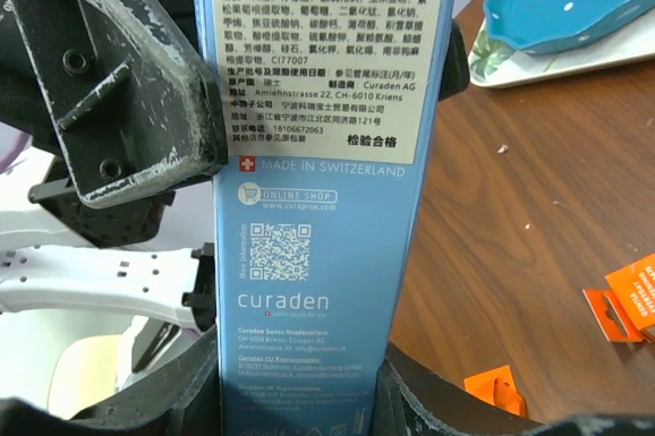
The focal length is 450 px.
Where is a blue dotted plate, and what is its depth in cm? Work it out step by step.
Pixel: (535, 22)
Opposite edges: (486, 23), (628, 23)
Span in the image = 628 - 486 = 142 px
Actual span: about 12.4 cm
Distance from the camera = focal length * actual span / span in the image = 450 * 12.4 / 142 = 39.3 cm
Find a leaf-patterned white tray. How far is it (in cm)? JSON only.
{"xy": [498, 66], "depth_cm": 42.7}
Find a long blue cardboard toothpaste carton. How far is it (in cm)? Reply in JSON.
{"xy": [331, 75], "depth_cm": 7.2}
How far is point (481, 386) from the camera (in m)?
0.32
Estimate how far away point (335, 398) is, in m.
0.10
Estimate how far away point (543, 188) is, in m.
0.35
